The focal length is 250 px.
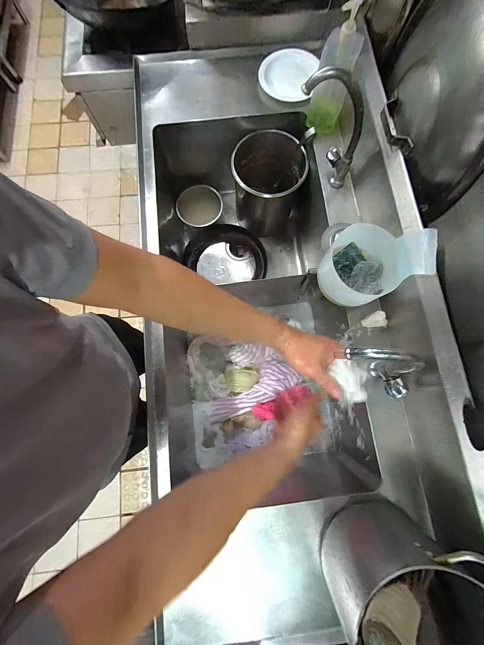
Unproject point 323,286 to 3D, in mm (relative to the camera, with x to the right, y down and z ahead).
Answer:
(195, -86, 594)

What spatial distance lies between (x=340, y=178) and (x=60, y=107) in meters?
2.485

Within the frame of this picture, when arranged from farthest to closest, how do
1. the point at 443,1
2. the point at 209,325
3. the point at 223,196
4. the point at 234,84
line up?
the point at 223,196 → the point at 234,84 → the point at 443,1 → the point at 209,325

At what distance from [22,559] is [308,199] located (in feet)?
3.292

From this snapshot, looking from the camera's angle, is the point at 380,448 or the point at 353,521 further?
the point at 380,448

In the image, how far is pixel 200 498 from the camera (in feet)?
1.124

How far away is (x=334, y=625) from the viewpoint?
0.494 meters

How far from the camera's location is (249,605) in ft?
1.694

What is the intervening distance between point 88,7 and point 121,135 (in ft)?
1.116

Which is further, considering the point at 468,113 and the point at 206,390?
the point at 206,390

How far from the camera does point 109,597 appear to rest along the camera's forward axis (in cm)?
24.9

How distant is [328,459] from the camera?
784 mm

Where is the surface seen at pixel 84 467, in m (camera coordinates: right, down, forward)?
(-0.195, 0.179, 0.307)

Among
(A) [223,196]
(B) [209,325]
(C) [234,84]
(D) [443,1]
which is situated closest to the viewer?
(B) [209,325]

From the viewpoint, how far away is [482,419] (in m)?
0.397

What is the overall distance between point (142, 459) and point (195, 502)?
4.045ft

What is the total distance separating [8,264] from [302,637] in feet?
2.600

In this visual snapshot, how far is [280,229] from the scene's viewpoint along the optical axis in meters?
0.983

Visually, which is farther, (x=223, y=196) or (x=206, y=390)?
(x=223, y=196)

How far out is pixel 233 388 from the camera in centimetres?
83.5

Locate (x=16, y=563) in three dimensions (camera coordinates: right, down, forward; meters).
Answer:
(-0.184, 0.197, 0.203)

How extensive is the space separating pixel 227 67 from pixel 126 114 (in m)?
0.424

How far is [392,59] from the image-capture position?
1.866ft
